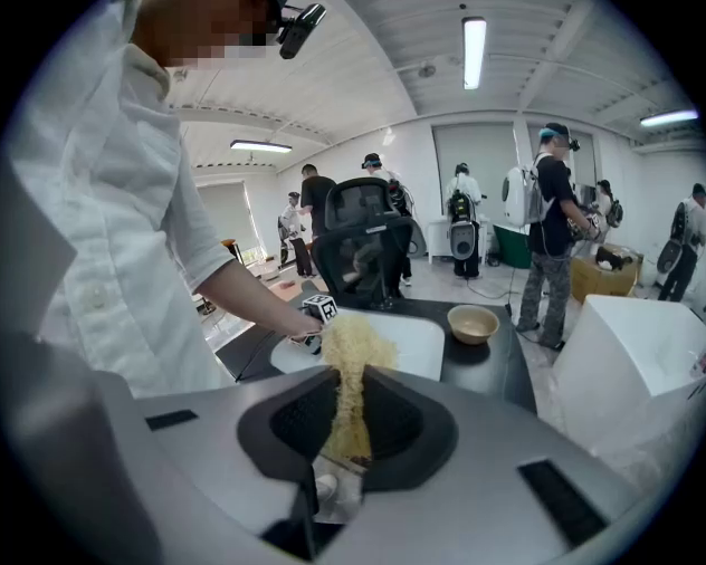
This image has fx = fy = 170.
the point at 384,140 depth value (m) = 2.73
the point at 250,235 depth value (m) = 3.77
the point at 255,235 depth value (m) = 3.88
